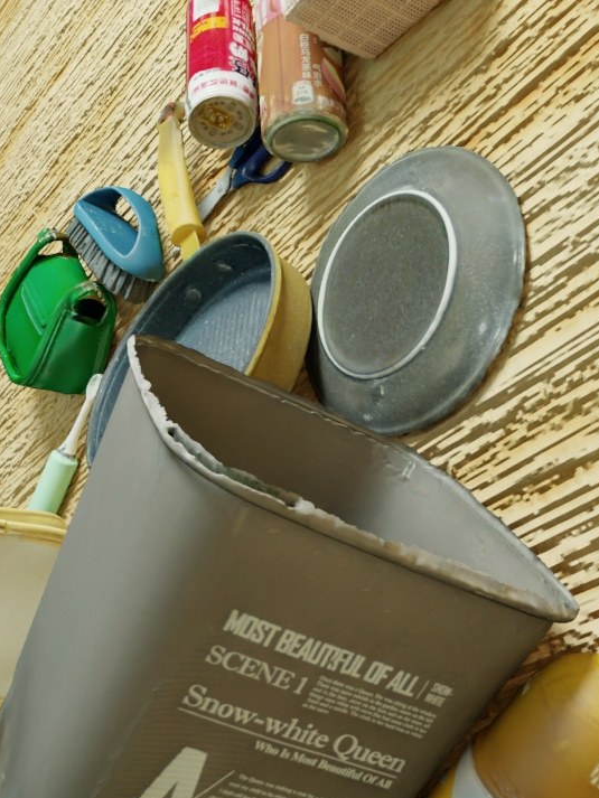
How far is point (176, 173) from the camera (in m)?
0.78
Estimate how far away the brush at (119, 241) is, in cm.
86.0
